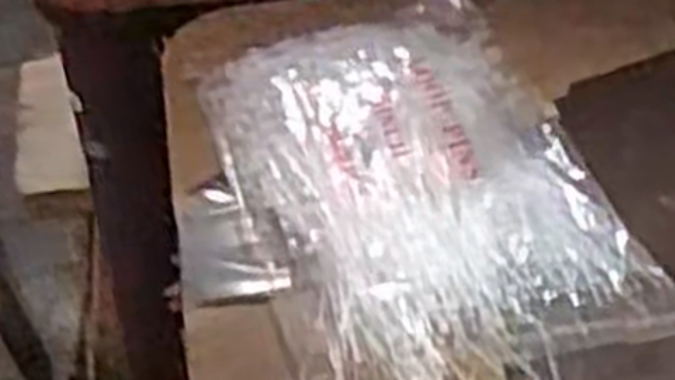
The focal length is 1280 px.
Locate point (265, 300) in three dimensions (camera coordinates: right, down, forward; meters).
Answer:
(-0.029, 0.044, 0.504)

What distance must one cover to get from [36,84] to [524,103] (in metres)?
0.46

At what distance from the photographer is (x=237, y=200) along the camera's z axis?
0.54 meters

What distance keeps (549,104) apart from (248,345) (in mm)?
187

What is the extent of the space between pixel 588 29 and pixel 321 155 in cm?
17.4

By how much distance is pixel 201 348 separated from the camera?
0.50 metres

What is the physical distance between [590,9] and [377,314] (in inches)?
9.63

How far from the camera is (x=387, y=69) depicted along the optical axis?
56.0 centimetres

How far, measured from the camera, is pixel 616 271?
0.50m

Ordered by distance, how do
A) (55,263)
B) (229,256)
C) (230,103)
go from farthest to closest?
(55,263) → (230,103) → (229,256)

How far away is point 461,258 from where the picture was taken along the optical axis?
1.602 feet

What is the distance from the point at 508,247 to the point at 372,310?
60 mm

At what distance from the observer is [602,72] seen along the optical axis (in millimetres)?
614

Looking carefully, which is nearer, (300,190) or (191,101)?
(300,190)

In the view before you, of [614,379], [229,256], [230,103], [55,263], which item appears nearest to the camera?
[614,379]

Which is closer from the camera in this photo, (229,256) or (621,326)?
(621,326)

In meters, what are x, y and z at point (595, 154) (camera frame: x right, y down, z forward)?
(0.113, -0.016, 0.565)

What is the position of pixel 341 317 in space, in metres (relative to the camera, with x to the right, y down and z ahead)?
(0.002, 0.048, 0.479)

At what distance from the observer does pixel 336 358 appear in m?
0.47

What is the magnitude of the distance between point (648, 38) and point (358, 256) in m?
0.22

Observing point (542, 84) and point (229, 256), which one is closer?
point (229, 256)

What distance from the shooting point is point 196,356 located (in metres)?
0.50

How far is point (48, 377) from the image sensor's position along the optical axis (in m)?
1.34
